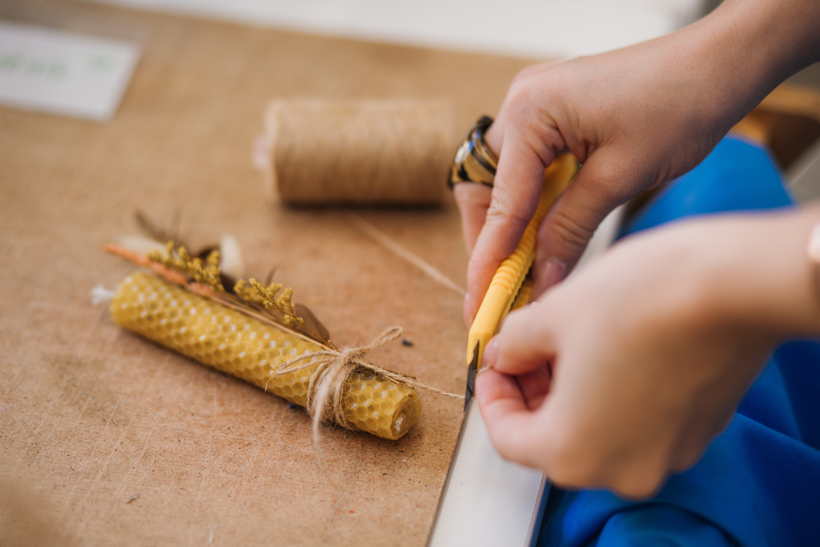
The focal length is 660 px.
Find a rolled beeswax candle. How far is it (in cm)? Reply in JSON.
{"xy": [253, 350], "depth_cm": 24.9}
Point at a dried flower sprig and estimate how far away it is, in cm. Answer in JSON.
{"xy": [241, 293], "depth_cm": 26.1}
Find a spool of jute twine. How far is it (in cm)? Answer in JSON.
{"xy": [358, 150], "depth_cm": 33.5}
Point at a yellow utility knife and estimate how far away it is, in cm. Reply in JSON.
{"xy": [513, 273], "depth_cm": 24.7}
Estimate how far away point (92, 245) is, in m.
0.318
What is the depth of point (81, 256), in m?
0.313
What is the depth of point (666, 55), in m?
0.244
